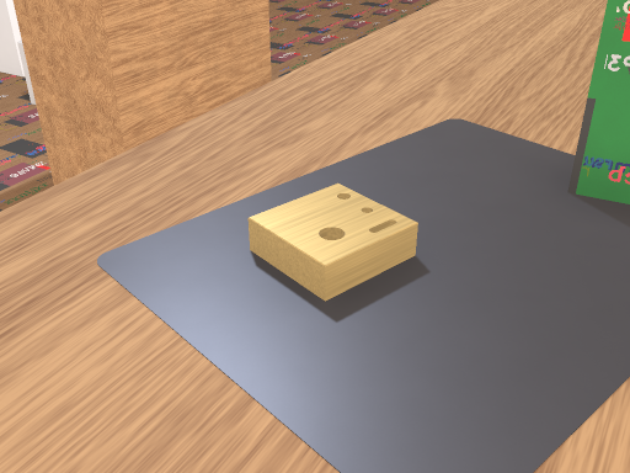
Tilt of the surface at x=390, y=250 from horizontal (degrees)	90
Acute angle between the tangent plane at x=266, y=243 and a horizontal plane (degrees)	90
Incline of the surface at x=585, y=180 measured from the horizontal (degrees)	90
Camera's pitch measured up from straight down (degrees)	60
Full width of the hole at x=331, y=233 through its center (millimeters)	14
